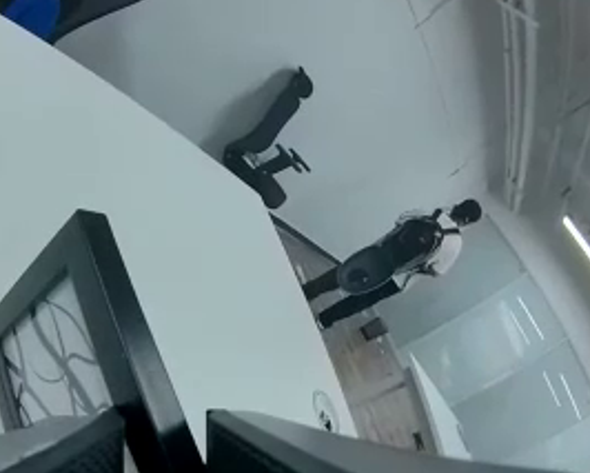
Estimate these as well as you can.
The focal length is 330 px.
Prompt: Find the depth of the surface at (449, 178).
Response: 467.4 centimetres

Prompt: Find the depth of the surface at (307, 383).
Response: 45.2 centimetres

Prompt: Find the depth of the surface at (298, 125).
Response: 285.7 centimetres

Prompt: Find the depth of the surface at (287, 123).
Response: 277.9 centimetres

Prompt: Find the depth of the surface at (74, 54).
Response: 153.5 centimetres

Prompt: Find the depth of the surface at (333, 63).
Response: 254.0 centimetres

